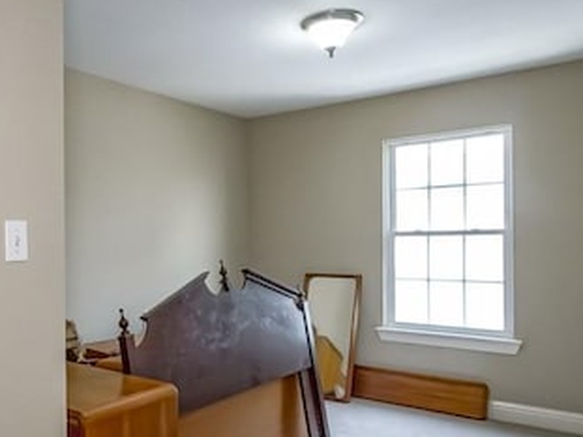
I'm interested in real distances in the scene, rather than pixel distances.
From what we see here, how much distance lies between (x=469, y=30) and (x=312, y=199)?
204 cm

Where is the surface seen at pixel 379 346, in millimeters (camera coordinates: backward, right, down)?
(-4842, 674, 1049)

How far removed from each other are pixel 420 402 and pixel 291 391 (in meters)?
1.47

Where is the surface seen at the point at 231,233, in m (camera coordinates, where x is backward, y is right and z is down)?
(-5.29, -0.59, 0.14)

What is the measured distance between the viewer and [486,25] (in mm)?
3476

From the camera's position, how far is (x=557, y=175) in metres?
4.30

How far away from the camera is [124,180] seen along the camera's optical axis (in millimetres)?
4122

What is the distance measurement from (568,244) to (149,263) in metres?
2.92

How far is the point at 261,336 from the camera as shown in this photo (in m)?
3.16

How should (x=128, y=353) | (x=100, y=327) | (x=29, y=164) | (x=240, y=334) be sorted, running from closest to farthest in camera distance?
1. (x=29, y=164)
2. (x=128, y=353)
3. (x=240, y=334)
4. (x=100, y=327)

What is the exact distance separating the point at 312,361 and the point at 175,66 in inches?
84.6

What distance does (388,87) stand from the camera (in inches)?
185

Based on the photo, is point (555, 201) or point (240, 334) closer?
point (240, 334)

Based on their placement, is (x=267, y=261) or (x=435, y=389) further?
(x=267, y=261)

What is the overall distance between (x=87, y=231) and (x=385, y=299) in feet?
8.10

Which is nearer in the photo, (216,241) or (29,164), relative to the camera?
(29,164)

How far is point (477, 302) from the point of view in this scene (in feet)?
15.1

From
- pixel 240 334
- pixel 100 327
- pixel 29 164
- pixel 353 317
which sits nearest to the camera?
pixel 29 164

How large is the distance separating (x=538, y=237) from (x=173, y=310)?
9.29 ft

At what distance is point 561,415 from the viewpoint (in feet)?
13.9

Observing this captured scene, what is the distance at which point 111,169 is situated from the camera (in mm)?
4010

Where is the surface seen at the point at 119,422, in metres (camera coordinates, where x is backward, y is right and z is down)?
(-1.88, -0.61, 0.72)

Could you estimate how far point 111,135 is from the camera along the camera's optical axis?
402 cm
